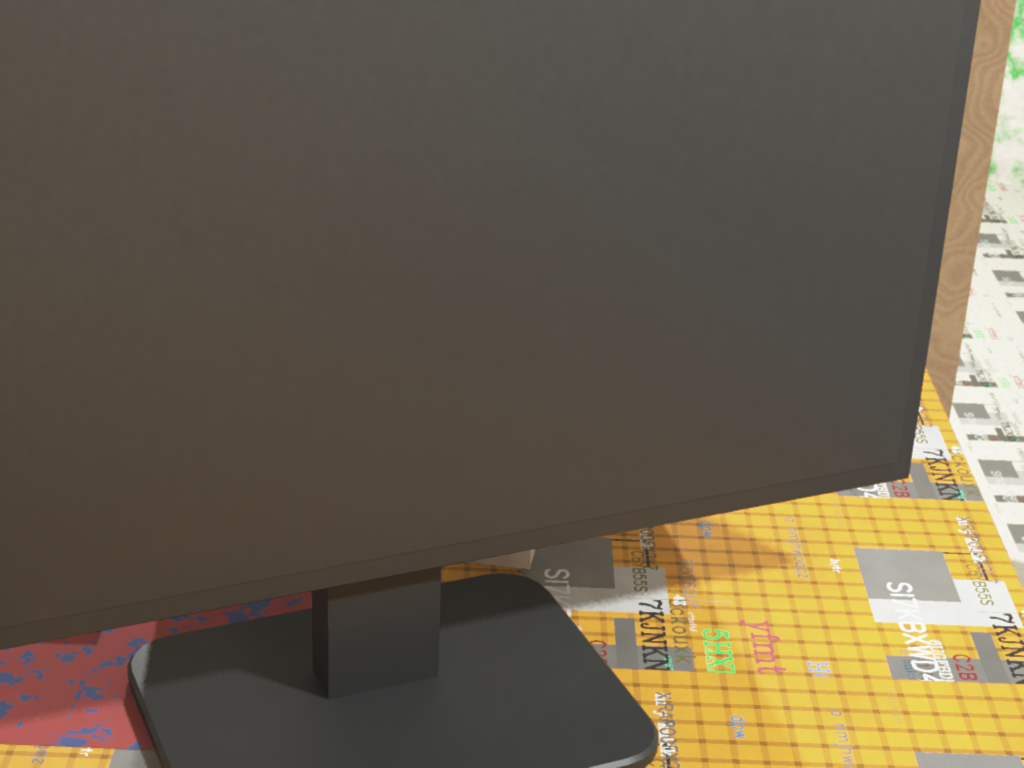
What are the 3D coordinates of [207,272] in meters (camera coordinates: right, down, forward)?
(-0.122, -0.045, 0.735)

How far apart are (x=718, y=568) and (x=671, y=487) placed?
0.14 metres

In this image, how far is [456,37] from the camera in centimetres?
73.5

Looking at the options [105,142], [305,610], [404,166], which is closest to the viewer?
[105,142]

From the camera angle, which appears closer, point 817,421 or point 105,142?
point 105,142

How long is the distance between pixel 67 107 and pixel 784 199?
32.5cm

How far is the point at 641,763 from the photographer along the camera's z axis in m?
0.83

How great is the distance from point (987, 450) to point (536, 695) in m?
2.24

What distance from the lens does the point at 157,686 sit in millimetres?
866

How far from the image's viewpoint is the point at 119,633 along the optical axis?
922 millimetres

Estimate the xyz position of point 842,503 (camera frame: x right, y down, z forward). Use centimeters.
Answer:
(19.2, 7.0, 107.0)

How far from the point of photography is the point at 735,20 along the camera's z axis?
2.567 ft

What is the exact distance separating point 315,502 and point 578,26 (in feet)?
0.76

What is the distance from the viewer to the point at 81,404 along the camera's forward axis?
0.74 meters

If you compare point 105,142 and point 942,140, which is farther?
point 942,140

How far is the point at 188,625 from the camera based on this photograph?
0.93m

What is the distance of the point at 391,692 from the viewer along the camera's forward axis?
34.21 inches

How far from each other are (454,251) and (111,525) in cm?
18.3

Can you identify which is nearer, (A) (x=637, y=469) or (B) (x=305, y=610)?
(A) (x=637, y=469)

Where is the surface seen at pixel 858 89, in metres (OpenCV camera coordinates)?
(0.155, -0.132, 0.823)

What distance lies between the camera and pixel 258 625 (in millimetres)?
915

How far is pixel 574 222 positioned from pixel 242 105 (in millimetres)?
159

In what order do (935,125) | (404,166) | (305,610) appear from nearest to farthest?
(404,166) < (935,125) < (305,610)
